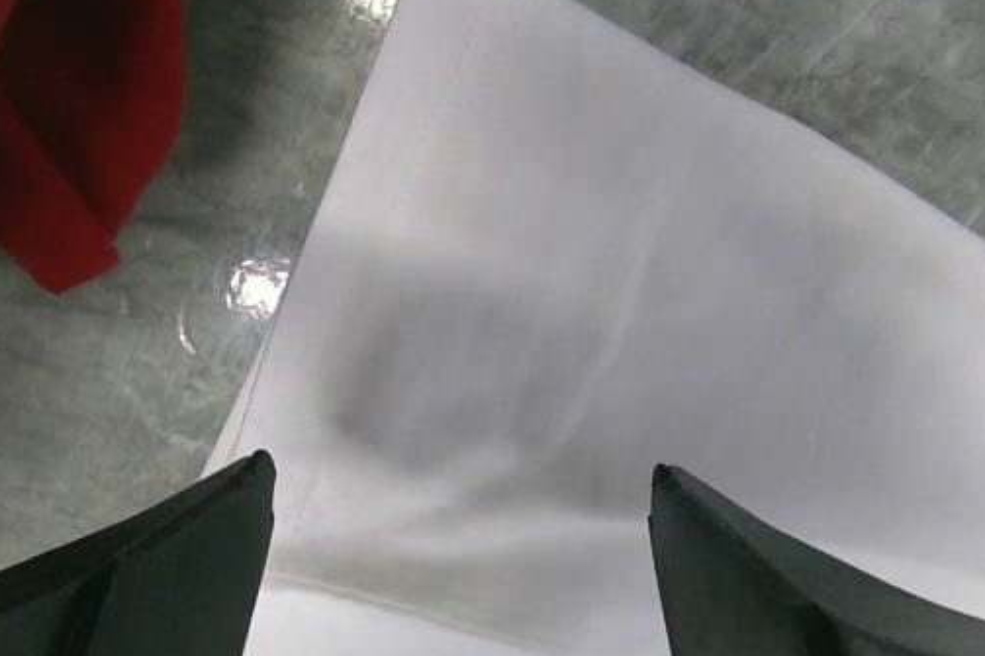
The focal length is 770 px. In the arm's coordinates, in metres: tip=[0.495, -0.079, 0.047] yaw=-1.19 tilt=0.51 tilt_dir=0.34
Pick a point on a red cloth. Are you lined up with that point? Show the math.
Red cloth: at (26, 30)
Going straight down, the gripper lands at: (463, 413)
Offset right in the picture ≈ -0.060 m
Offset up in the picture ≈ 0.079 m
Picture right, in the arm's axes = (cos(yaw), sin(yaw)) = (cos(-1.19), sin(-1.19)) = (0.372, -0.928)
Picture up, in the arm's axes = (-sin(yaw), cos(yaw)) = (0.928, 0.372)
Move = offset right × picture right + offset up × picture up = -0.060 × (0.372, -0.928) + 0.079 × (0.928, 0.372) = (0.051, 0.085) m
Target = tip + move = (0.495, -0.079) + (0.051, 0.085) = (0.546, 0.006) m
Length of the move = √(0.051² + 0.085²) = 0.099 m
Lined up (within 0.02 m)? 0.099 ≥ 0.02, so no
